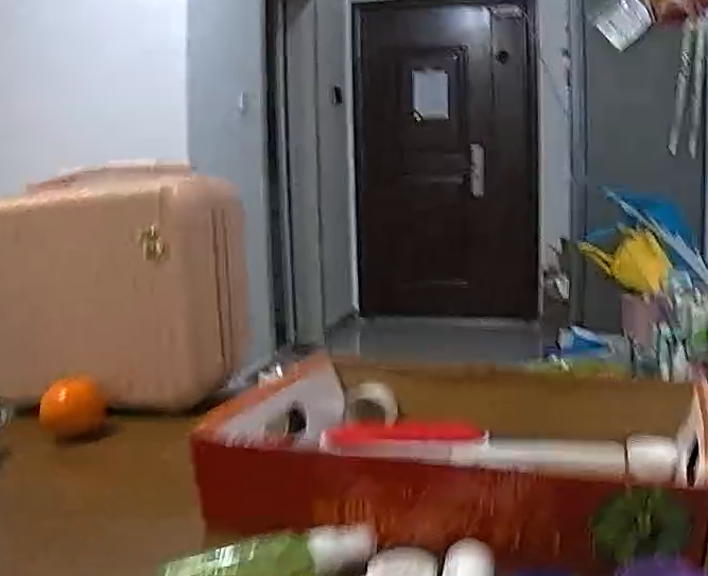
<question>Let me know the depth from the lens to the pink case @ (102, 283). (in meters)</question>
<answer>Around 0.767m.</answer>
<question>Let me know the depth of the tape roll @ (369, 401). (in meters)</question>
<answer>Around 0.677m.</answer>
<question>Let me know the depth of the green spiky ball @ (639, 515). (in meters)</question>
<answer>Around 0.397m.</answer>
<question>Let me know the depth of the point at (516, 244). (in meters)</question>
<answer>Around 4.956m.</answer>
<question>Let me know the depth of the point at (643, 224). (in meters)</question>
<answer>Around 2.638m.</answer>
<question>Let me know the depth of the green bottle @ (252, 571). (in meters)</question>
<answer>Around 0.406m.</answer>
